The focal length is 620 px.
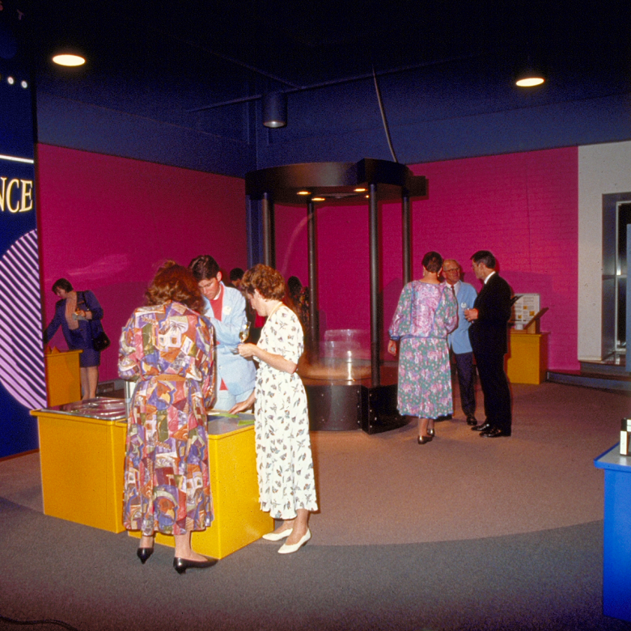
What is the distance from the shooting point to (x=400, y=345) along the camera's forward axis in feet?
17.6

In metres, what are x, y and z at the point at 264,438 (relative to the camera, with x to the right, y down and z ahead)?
(-0.26, 0.62, 3.11)

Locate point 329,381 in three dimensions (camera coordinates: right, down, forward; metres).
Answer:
(0.13, 0.63, 5.88)

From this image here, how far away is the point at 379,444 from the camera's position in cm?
530

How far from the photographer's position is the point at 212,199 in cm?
974

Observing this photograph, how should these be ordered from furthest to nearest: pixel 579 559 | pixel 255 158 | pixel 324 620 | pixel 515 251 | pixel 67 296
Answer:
1. pixel 255 158
2. pixel 515 251
3. pixel 67 296
4. pixel 579 559
5. pixel 324 620

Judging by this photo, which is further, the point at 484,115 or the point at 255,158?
the point at 255,158

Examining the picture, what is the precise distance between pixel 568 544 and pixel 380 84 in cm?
790

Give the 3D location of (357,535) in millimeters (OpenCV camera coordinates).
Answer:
(228, 1202, 3389)

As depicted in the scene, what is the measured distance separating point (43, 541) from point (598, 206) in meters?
7.53

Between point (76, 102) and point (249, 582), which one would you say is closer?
point (249, 582)

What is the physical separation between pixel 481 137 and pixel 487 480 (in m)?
5.96

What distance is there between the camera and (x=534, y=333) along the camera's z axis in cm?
813

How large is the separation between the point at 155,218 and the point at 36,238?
3.39m

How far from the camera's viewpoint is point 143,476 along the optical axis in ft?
9.39

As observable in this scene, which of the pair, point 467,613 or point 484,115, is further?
point 484,115

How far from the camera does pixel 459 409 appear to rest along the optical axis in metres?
6.66

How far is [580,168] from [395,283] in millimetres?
3073

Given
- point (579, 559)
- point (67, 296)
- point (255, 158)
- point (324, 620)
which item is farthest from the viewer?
point (255, 158)

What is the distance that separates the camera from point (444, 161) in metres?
9.18

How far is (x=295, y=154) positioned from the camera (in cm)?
1041

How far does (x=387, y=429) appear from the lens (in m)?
5.80

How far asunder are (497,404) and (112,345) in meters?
4.99
